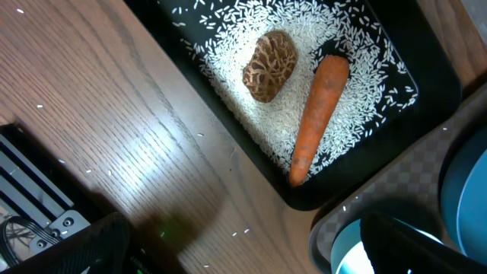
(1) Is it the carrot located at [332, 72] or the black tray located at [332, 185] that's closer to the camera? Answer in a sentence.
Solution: The carrot is closer to the camera.
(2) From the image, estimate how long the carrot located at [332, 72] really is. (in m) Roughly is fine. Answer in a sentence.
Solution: I'd guess 0.14 m.
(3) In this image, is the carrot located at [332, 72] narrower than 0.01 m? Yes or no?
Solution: No.
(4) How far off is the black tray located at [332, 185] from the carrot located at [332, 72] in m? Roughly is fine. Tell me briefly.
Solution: Approximately 0.12 m.
